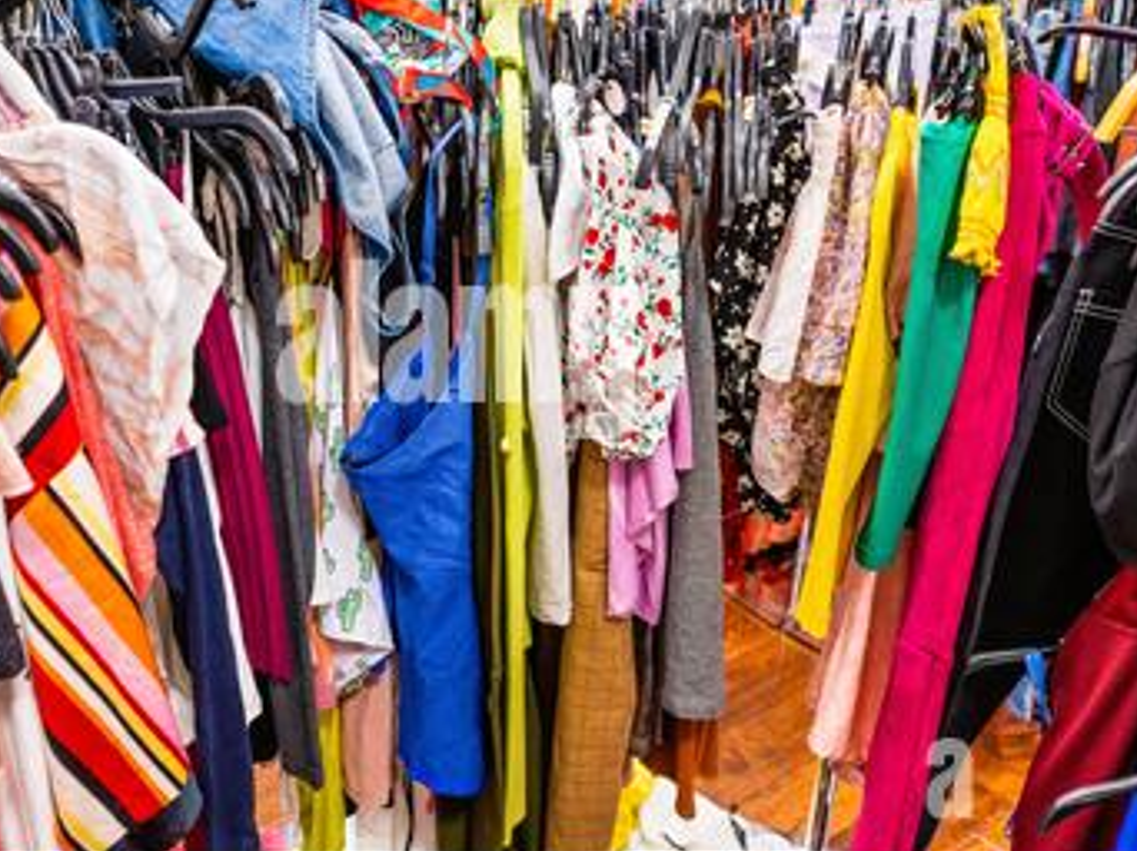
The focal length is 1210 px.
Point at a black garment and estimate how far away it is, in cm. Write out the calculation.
Position in the image: (1048, 483)
Edge pixels: (975, 736), (1122, 211)
Apparent span = √((1122 − 975)² + (736 − 211)²) = 545 px
Real span ≈ 62.5 cm
Distance from the camera = focal length × real span / apparent span = 1210 × 62.5 / 545 = 138.8 cm
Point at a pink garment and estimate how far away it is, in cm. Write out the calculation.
Position in the image: (972, 463)
Edge pixels: (879, 849), (1058, 98)
Apparent span = √((1058 − 879)² + (849 − 98)²) = 772 px
Real span ≈ 97.7 cm
Distance from the camera = focal length × real span / apparent span = 1210 × 97.7 / 772 = 153.1 cm
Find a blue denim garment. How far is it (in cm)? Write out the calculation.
Position in the image: (430, 536)
Edge pixels: (437, 144), (437, 789)
Apparent span = 789 − 144 = 645 px
Real span ≈ 85.3 cm
Distance from the camera = focal length × real span / apparent span = 1210 × 85.3 / 645 = 160.0 cm
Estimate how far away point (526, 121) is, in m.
1.52
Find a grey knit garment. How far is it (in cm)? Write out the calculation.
Position in the image: (696, 533)
Edge pixels: (693, 719), (696, 241)
Apparent span = √((696 − 693)² + (719 − 241)²) = 478 px
Real span ≈ 66.3 cm
Distance from the camera = focal length × real span / apparent span = 1210 × 66.3 / 478 = 167.8 cm
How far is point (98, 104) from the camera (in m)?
1.21
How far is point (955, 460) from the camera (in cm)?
153.7
